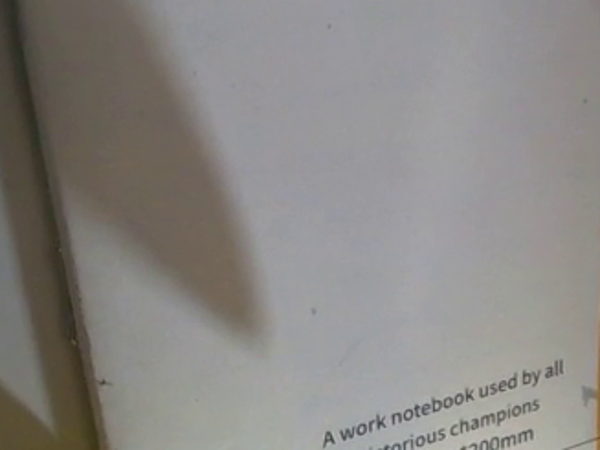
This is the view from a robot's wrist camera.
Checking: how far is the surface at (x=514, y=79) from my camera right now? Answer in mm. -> I'd say 99 mm.
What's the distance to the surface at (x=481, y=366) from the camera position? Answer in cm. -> Somewhere near 10.7 cm.
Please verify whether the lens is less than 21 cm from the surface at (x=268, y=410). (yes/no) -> Yes.
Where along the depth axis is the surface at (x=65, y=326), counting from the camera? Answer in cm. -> Somewhere near 8.3 cm.
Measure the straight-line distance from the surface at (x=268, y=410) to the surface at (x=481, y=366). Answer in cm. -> I get 3.4 cm.
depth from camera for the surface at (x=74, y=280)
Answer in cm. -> About 8.2 cm.
